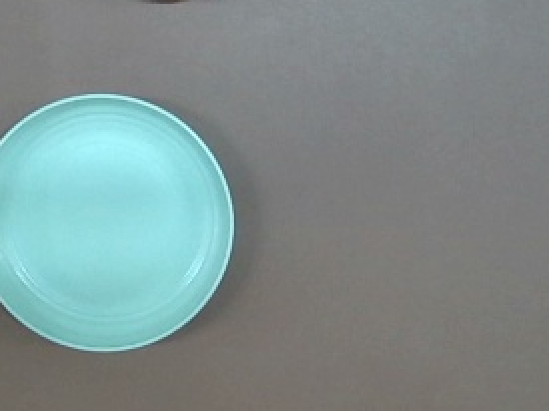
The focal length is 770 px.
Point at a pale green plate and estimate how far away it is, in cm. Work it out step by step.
Pixel: (104, 224)
Opposite edges: (102, 94), (102, 352)
Apparent size = 352 - 94 = 258 px
Physical size ~ 19.8 cm
Depth = focal length * physical size / apparent size = 770 * 19.8 / 258 = 59.1 cm
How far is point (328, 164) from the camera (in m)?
0.597
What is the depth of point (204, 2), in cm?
58.4
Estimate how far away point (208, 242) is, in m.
0.588
